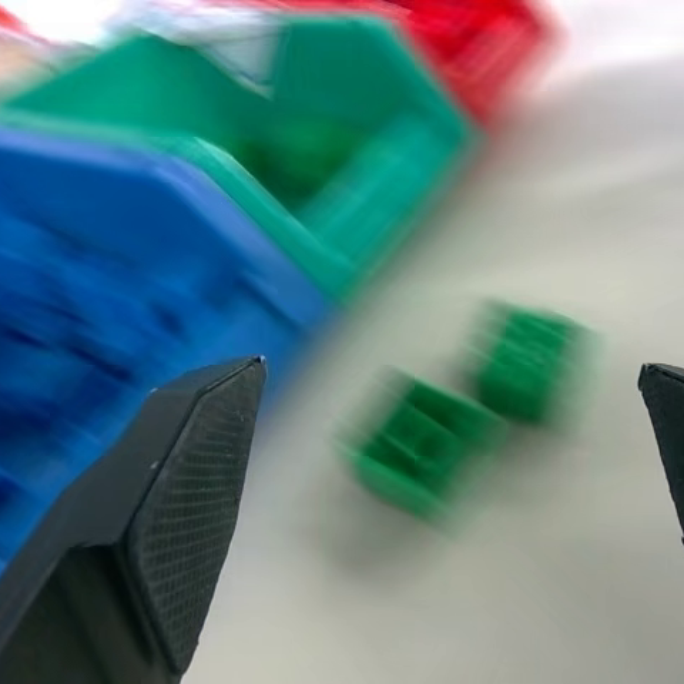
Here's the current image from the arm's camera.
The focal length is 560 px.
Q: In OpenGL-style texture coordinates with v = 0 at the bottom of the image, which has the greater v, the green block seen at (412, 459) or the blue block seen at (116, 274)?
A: the blue block
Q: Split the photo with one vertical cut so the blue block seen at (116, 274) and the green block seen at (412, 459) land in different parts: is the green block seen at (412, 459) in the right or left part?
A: right
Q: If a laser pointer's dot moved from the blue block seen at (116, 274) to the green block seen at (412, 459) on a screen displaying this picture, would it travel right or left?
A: right
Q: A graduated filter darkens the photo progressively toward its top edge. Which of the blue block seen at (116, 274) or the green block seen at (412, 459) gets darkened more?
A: the blue block
